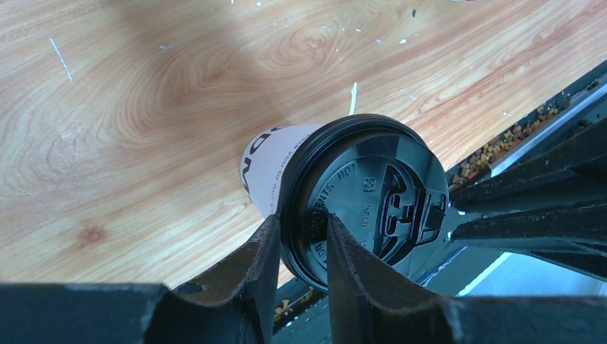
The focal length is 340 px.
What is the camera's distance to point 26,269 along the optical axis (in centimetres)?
20.0

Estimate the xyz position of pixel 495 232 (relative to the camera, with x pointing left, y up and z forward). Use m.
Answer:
(-0.069, -0.022, 0.120)

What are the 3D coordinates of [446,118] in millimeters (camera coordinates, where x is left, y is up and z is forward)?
(-140, 52, 333)

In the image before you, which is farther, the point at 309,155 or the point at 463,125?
the point at 463,125

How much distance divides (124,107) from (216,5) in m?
0.086

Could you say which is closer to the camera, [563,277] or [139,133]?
[139,133]

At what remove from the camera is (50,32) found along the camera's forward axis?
0.610 feet

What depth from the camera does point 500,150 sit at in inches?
16.15

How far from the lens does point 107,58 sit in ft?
0.654

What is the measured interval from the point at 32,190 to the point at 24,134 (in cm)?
3.2

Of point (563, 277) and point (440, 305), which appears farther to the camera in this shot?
point (563, 277)

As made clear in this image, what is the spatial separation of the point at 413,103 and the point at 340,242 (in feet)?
0.776

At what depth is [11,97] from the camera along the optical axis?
0.183 metres

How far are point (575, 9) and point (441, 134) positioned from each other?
24.2cm

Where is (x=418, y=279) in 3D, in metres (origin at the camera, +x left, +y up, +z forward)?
(-0.122, -0.114, 0.357)

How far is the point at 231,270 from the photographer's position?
8.5 cm

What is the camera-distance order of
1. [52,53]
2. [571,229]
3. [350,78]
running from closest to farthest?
[571,229] < [52,53] < [350,78]

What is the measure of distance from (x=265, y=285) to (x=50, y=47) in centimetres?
18.8

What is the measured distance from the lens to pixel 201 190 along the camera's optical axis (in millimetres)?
239

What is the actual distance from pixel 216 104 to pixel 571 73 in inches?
17.13

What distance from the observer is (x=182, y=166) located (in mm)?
230

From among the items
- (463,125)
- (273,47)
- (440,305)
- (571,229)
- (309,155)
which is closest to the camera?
(440,305)

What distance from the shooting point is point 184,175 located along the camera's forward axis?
9.12 inches
